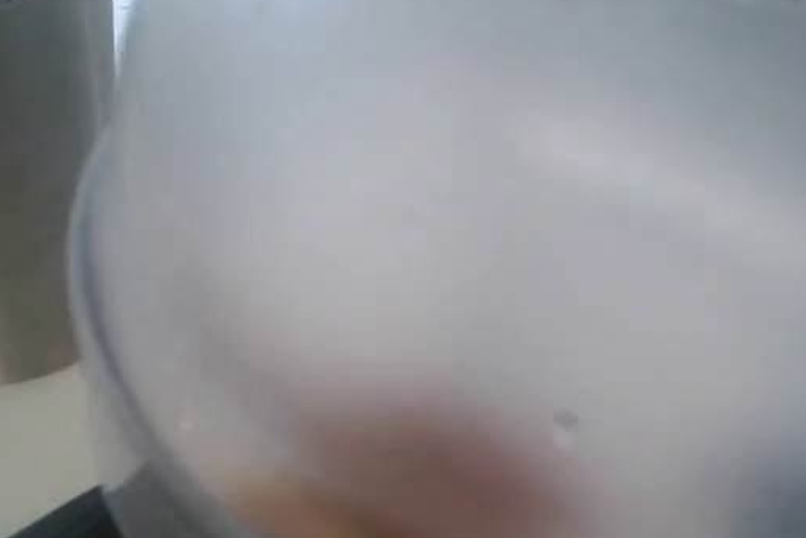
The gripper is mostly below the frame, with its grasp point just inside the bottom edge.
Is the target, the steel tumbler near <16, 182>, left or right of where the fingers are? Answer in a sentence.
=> Compared with the jaws, the steel tumbler near <16, 182> is off to the left.
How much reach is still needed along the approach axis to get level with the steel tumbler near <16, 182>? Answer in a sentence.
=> In the gripper's forward direction, the gap from the tips to the steel tumbler near <16, 182> measures 7.0 cm.
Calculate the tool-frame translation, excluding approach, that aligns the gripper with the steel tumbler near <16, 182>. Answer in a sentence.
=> To center the steel tumbler near <16, 182> on the tool axis, the gripper moves 9.6 cm left and 4.0 cm up.
